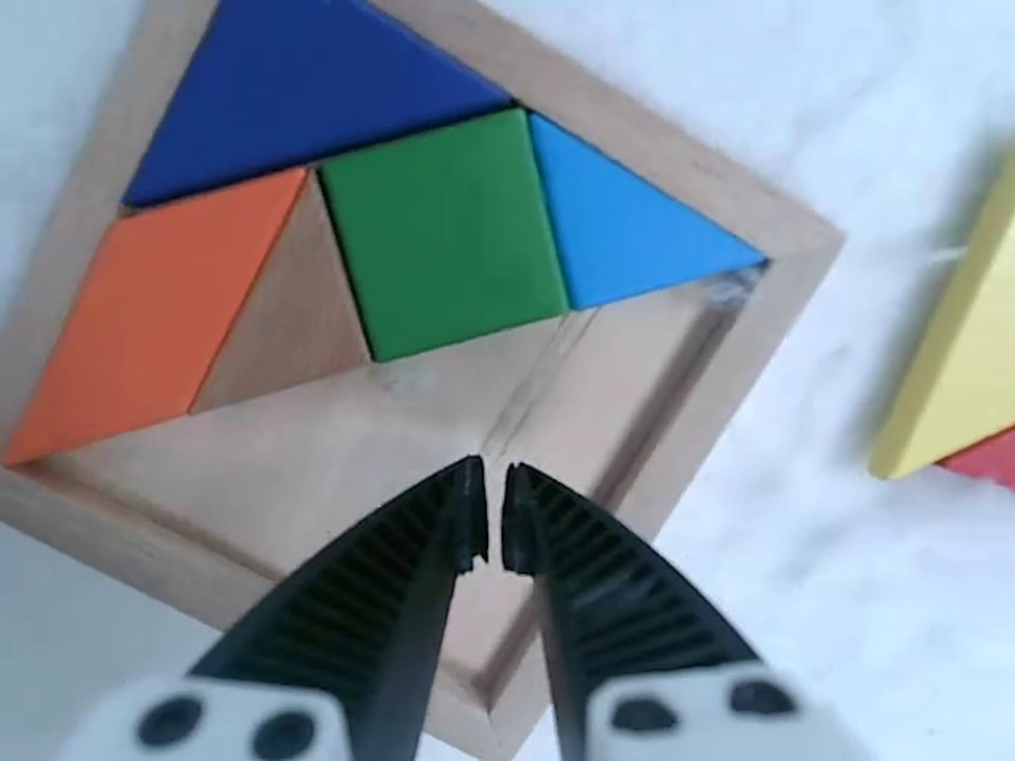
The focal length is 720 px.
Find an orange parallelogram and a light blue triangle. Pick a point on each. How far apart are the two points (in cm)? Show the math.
Orange parallelogram: pixel (145, 333), depth ≈ 13.2 cm
Light blue triangle: pixel (627, 214), depth ≈ 12.9 cm
Offset across the image ≈ 9.0 cm
Depth offset = 13.2 - 12.9 = 0.3 cm
Straight-line distance = √(offset across the image² + depth offset²) = √(9.0² + 0.3²) = 9.0 cm
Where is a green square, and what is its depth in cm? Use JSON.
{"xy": [446, 230], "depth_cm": 12.9}
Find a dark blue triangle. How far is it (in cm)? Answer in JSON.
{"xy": [303, 81], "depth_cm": 12.6}
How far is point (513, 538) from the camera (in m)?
0.115
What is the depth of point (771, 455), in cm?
14.7
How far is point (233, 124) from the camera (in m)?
0.127
